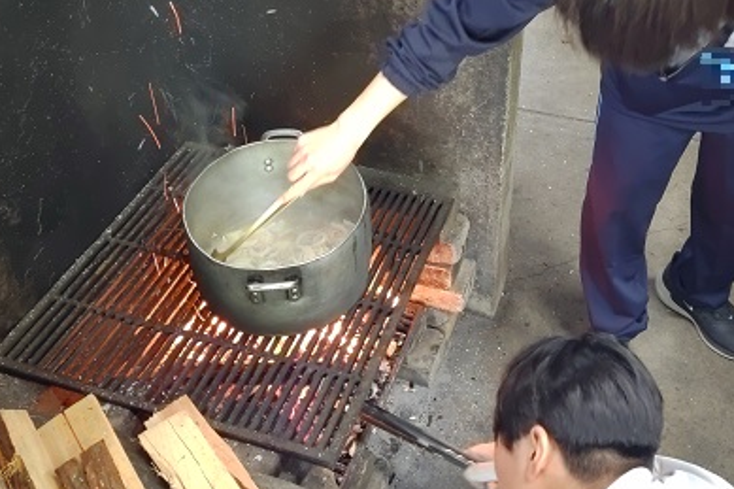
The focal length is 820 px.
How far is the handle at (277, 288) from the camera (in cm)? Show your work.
Endpoints: (246, 292), (301, 289)
Physical size ~ 9.0 cm
Size in the image = sqrt((301 - 246)**2 + (292 - 289)**2) = 55 px
Depth = focal length * physical size / size in the image = 820 * 9.0 / 55 = 134.2 cm
